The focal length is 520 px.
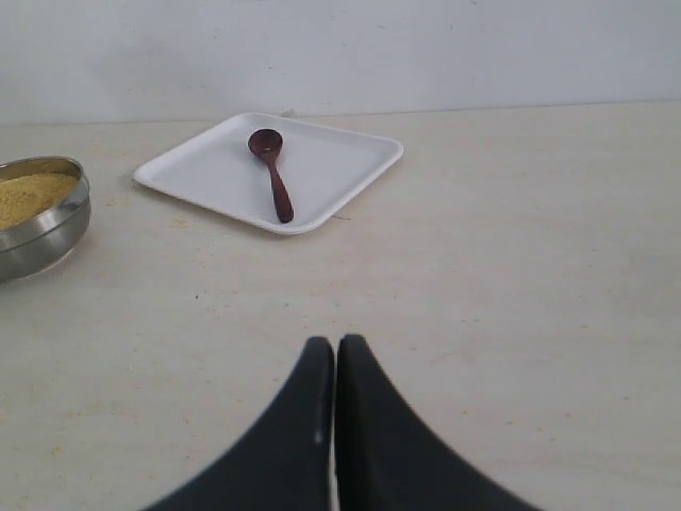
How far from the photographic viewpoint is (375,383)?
0.093 metres

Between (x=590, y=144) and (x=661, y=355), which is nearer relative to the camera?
(x=661, y=355)

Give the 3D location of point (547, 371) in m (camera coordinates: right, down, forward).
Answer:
(0.128, 0.084, 0.322)

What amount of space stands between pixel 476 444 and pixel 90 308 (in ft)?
1.013

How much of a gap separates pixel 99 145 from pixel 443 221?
0.480 meters

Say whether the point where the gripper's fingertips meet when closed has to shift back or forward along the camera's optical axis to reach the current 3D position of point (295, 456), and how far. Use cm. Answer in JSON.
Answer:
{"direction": "back", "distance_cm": 4.9}

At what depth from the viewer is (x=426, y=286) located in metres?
0.396

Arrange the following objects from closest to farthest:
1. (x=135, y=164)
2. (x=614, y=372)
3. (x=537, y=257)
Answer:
(x=614, y=372), (x=537, y=257), (x=135, y=164)

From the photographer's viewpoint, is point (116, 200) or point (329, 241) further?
point (116, 200)

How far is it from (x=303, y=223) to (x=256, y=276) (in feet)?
0.248

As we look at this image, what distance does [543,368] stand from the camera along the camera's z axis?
324mm

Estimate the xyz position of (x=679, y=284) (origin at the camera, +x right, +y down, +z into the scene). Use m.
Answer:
(0.238, 0.036, 0.369)

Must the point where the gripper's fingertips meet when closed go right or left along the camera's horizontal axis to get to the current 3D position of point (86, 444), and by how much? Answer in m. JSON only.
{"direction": "left", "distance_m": 0.150}

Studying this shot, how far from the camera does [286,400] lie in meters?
0.087

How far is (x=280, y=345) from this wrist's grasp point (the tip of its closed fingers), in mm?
252

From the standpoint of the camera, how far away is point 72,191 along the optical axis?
1.480 feet

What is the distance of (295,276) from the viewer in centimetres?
42.5

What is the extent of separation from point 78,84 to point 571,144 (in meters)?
0.638

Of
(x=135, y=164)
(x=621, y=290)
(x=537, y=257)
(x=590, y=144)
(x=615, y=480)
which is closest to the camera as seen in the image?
(x=615, y=480)

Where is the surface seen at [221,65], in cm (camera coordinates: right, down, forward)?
(-14.9, -21.5, 67.4)

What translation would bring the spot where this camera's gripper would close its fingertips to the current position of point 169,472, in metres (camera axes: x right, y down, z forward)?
(-0.094, 0.102, 0.177)

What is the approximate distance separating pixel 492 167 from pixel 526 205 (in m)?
0.076

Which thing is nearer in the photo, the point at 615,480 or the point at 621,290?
the point at 615,480

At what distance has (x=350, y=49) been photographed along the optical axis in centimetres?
63.2

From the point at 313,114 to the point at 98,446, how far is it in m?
0.484

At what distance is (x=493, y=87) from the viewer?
630 mm

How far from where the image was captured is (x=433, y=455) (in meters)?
0.073
